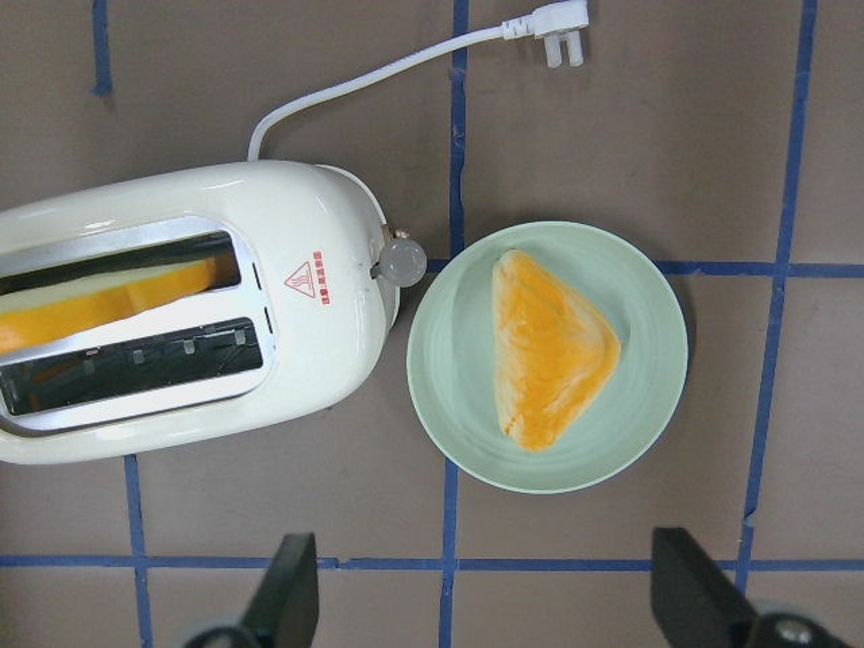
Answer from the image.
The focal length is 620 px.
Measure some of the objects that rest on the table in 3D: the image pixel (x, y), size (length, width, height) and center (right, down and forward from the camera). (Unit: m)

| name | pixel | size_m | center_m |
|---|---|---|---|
| light green plate | [450, 344] | [0.197, 0.196, 0.017] | [0.084, 0.027, 0.456] |

